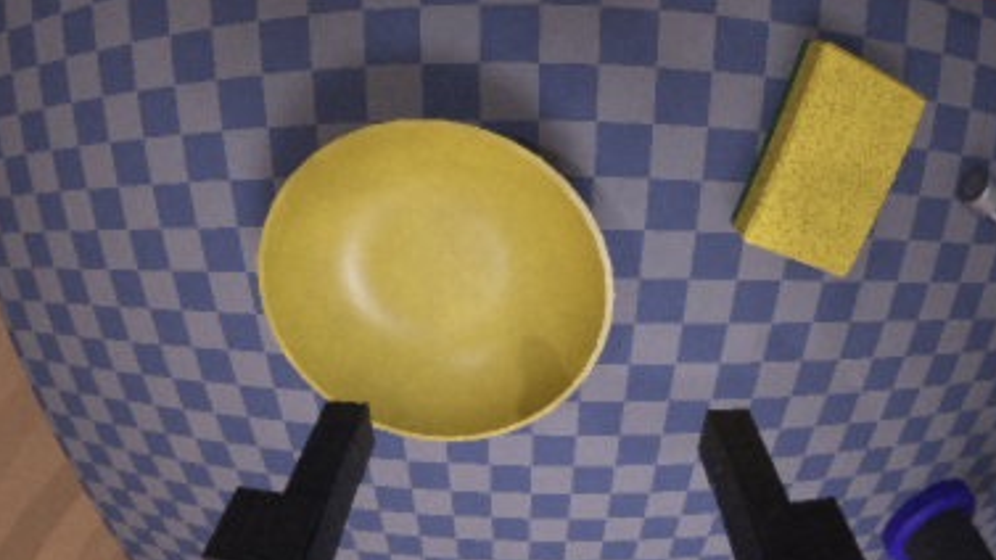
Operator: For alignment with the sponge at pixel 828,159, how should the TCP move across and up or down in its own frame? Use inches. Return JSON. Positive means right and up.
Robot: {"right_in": 5.1, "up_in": 2.2}
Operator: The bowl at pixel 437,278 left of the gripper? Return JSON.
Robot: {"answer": true}
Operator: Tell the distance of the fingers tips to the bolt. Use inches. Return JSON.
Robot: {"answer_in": 10.6}
